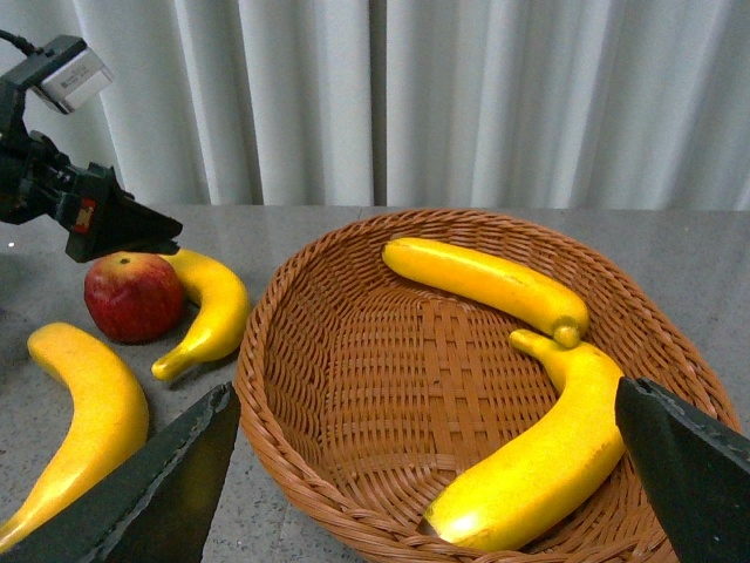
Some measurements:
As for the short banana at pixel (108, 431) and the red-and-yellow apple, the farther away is the red-and-yellow apple.
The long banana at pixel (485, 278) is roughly 3.9 cm across.
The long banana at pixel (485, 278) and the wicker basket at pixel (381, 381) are 12.1 cm apart.
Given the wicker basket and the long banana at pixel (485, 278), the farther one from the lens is the long banana.
